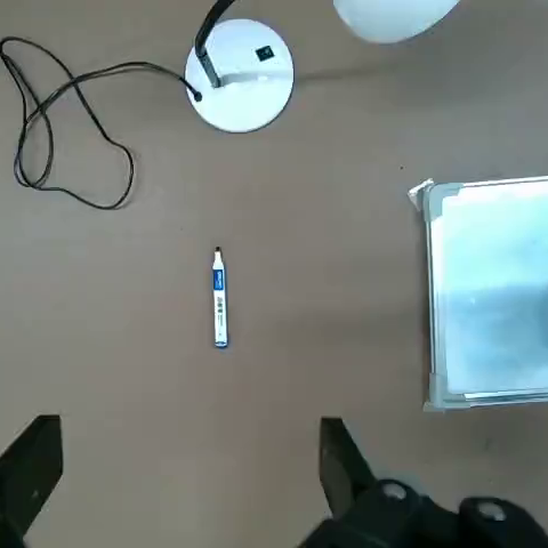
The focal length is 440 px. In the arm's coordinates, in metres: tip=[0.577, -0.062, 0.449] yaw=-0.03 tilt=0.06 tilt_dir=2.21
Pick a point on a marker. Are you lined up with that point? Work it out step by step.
Marker: pixel (218, 267)
Spot straight below the gripper: (229, 292)
Gap right in the picture ≈ -0.013 m
Gap up in the picture ≈ 0.034 m
Picture right, in the arm's axes = (cos(yaw), sin(yaw)) = (cos(-0.03), sin(-0.03)) = (1.000, -0.030)
Picture up, in the arm's axes = (-sin(yaw), cos(yaw)) = (0.030, 1.000)
Move = gap right × picture right + gap up × picture up = -0.013 × (1.000, -0.030) + 0.034 × (0.030, 1.000) = (-0.012, 0.034) m
Target = tip + move = (0.577, -0.062) + (-0.012, 0.034) = (0.565, -0.028) m
Length of the move = √((-0.012)² + 0.034²) = 0.036 m
Lined up (within 0.02 m)? 0.036 ≥ 0.02, so no
